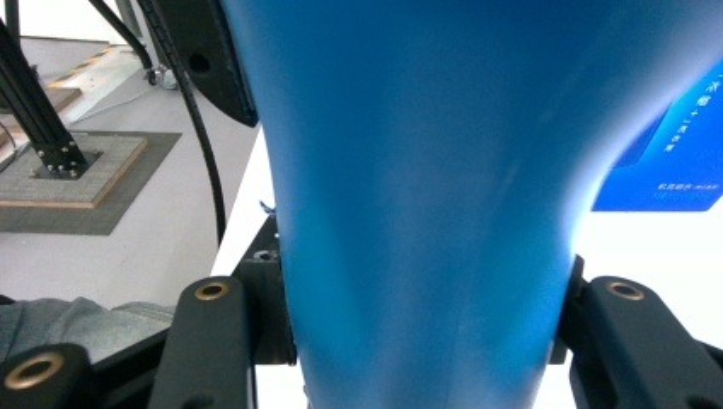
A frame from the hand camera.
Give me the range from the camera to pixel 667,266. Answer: The depth is 0.255 m.
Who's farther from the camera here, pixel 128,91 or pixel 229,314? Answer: Pixel 128,91, I'd say.
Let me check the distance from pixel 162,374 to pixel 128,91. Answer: They're about 2.275 m apart.
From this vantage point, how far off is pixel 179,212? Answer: The depth is 1.234 m.
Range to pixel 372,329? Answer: Roughly 0.064 m.
